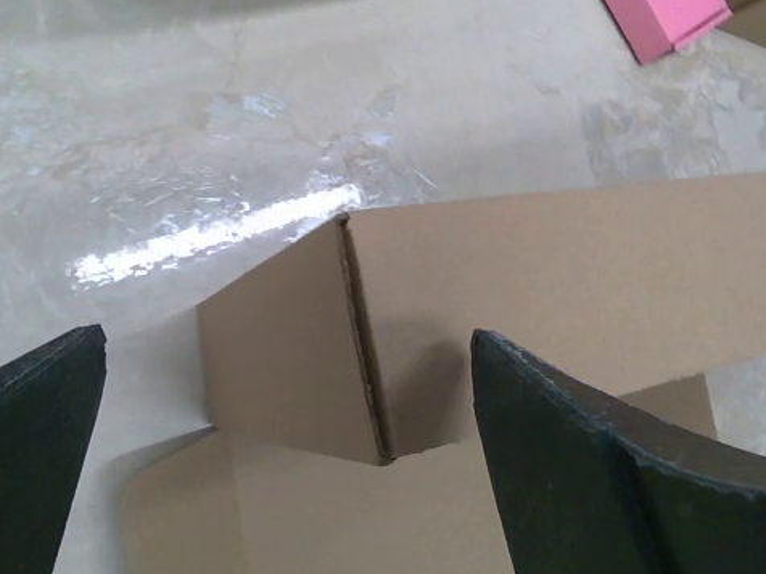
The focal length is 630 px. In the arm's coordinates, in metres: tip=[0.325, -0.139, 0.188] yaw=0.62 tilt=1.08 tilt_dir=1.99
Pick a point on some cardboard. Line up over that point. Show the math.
Cardboard: at (639, 287)
Spot straight below the gripper: (174, 353)
Gap right in the picture ≈ 0.107 m
Gap up in the picture ≈ 0.016 m
Picture right, in the arm's axes = (cos(yaw), sin(yaw)) = (cos(0.62), sin(0.62)) = (0.814, 0.581)
Picture up, in the arm's axes = (-sin(yaw), cos(yaw)) = (-0.581, 0.814)
Move = gap right × picture right + gap up × picture up = 0.107 × (0.814, 0.581) + 0.016 × (-0.581, 0.814) = (0.078, 0.075) m
Target = tip + move = (0.325, -0.139) + (0.078, 0.075) = (0.403, -0.064) m
Distance to move = √(0.078² + 0.075²) = 0.108 m
Lined up to begin with (within 0.02 m)? 0.108 ≥ 0.02, so no
